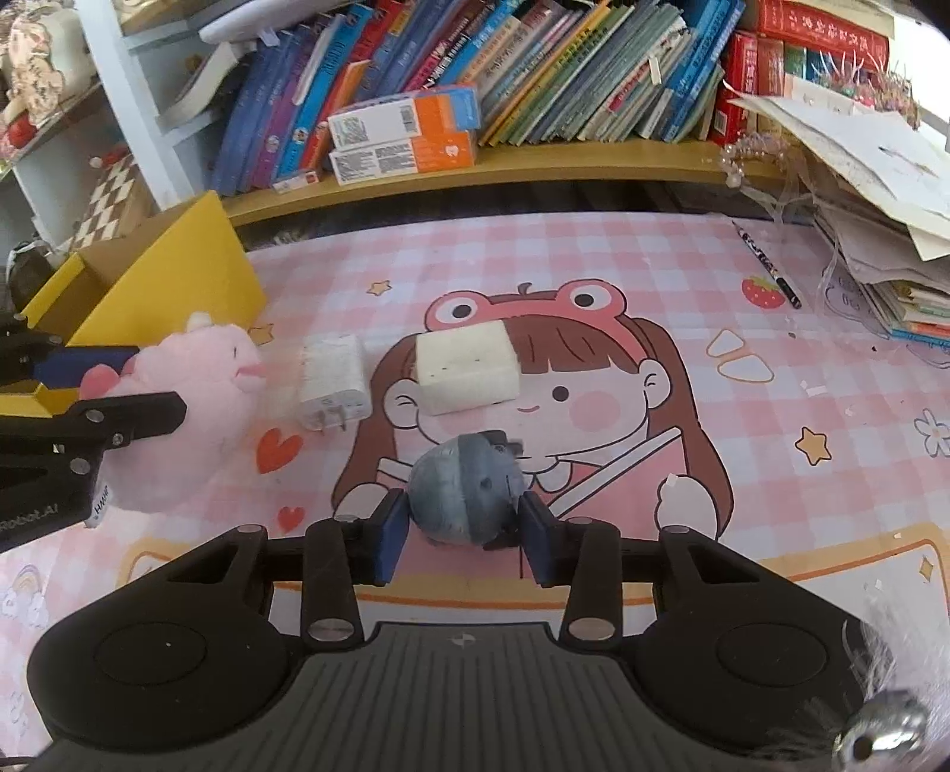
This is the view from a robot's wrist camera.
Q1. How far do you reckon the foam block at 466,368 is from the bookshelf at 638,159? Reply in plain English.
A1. Just about 31.0 cm.

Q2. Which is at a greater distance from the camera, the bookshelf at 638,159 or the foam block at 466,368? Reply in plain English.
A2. The bookshelf is more distant.

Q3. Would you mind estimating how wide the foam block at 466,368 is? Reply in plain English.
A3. 5.4 cm wide.

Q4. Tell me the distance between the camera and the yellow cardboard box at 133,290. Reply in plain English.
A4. Approximately 22.2 cm.

